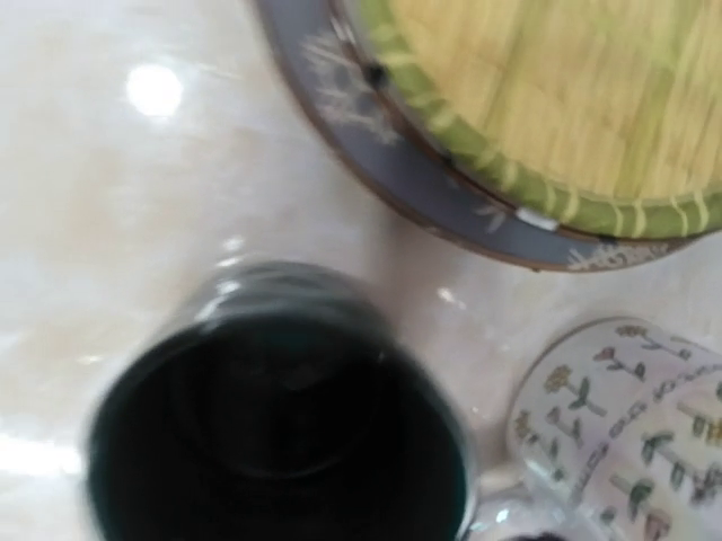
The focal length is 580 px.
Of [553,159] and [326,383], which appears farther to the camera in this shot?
[326,383]

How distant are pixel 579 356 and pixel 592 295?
0.103ft

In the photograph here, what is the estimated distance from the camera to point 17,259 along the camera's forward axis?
181 mm

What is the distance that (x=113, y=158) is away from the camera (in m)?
0.179

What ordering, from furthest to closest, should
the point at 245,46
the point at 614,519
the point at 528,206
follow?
1. the point at 245,46
2. the point at 528,206
3. the point at 614,519

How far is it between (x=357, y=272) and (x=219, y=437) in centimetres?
7.6

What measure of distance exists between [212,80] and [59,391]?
0.123m

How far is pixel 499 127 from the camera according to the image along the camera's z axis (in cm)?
15.5

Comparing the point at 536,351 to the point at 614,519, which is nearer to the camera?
the point at 614,519

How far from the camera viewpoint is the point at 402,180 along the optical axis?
0.170 meters

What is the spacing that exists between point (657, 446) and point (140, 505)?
13.4 cm

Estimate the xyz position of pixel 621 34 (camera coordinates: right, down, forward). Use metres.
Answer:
(0.081, -0.072, 0.158)

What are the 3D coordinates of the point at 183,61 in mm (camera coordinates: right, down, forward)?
(-55, -68, 175)

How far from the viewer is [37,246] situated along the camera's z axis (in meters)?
0.181

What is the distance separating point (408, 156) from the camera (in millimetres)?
171

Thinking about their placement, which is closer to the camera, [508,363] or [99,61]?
[99,61]

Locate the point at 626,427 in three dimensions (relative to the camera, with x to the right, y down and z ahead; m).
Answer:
(0.075, 0.044, 0.148)

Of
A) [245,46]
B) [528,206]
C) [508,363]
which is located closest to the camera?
[528,206]

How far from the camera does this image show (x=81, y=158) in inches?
6.99

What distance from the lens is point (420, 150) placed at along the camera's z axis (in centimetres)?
16.9

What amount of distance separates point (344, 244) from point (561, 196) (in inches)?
2.89

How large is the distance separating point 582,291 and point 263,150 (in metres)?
0.127

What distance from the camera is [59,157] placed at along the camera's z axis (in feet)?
0.579
